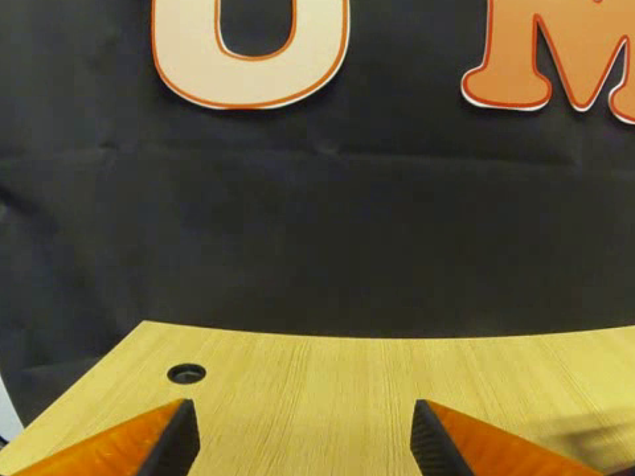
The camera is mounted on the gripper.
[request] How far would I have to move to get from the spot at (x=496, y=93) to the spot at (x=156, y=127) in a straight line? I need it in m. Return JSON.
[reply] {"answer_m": 0.485}
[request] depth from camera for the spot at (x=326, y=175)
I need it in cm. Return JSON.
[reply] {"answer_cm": 57.4}
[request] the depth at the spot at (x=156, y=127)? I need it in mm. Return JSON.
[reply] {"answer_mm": 571}
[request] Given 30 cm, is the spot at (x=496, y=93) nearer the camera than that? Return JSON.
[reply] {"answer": false}
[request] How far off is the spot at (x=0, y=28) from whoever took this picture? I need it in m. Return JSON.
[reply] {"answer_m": 0.462}
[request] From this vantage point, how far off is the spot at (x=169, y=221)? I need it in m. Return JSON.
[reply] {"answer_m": 0.617}
